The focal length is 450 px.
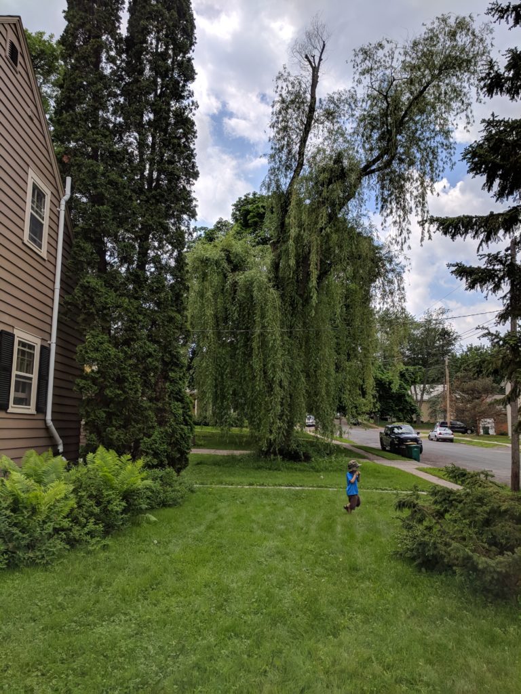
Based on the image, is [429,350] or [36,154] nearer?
[36,154]

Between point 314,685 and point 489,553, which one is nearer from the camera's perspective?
point 314,685

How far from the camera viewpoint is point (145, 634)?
339cm

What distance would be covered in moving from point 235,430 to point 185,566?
16761 millimetres

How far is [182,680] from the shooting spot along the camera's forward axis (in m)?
2.85

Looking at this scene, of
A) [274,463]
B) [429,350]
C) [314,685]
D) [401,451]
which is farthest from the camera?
[429,350]

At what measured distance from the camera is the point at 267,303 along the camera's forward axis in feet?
43.4

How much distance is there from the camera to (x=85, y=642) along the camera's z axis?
323cm

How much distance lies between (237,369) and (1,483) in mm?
8889

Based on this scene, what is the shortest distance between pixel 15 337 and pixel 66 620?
5.05 metres

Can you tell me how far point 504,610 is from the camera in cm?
393

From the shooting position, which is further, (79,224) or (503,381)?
(79,224)

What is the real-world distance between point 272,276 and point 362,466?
682cm

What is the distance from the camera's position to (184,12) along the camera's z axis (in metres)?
9.86

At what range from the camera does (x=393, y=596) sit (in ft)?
13.8

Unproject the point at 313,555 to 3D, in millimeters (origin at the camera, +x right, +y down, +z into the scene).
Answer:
(632, 2476, 5285)

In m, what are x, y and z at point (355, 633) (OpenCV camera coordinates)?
(0.75, 2.25, 3.49)

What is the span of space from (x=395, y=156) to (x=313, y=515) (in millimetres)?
10432

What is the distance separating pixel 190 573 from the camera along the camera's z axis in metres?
4.61

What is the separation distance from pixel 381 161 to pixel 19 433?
11.8m

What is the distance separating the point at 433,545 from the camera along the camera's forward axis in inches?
186

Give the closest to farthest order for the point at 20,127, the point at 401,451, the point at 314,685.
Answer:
1. the point at 314,685
2. the point at 20,127
3. the point at 401,451

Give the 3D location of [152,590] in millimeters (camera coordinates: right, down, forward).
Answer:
(-1011, 2293, 4188)
